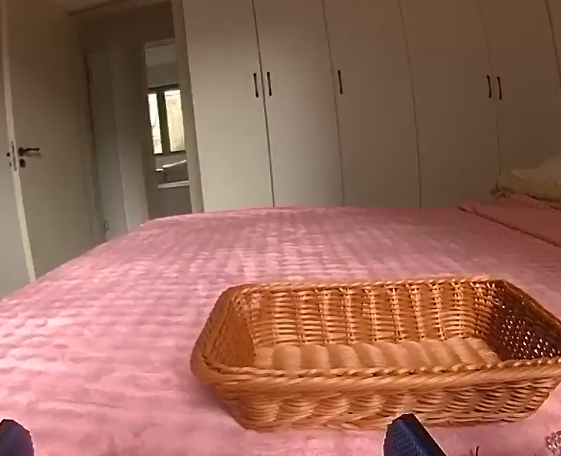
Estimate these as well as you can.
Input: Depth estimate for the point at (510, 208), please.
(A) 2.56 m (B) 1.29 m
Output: B
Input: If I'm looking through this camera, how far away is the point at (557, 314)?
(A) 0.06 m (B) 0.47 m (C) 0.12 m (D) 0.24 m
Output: B
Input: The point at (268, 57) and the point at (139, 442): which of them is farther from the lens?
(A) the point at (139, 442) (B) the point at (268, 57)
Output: B
